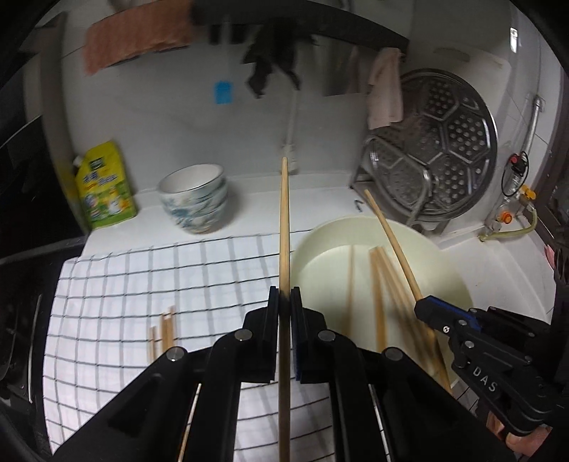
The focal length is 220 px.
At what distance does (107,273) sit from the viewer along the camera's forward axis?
0.933 ft

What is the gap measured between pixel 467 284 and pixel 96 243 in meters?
0.821

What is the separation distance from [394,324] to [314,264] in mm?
154

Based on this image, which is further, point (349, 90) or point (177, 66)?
point (349, 90)

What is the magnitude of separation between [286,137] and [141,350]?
1.540 feet

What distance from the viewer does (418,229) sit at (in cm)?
42.4

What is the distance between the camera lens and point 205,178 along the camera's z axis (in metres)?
0.380

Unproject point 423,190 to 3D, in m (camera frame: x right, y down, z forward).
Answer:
(0.259, -0.089, 0.338)

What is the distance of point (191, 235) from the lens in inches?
15.12

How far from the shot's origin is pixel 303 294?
0.961 ft

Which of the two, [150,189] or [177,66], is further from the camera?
[150,189]

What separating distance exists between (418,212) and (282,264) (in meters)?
0.352

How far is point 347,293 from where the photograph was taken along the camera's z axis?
29.9 cm

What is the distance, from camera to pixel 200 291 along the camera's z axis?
0.993 feet

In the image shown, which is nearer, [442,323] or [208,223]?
[442,323]

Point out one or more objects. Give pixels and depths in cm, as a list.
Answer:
- checked cloth (124, 284): 28.3 cm
- white counter (320, 199): 50.8 cm

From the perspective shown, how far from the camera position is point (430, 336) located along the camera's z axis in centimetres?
24.8

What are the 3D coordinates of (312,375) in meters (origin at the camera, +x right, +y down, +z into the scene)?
(0.010, 0.049, 0.067)
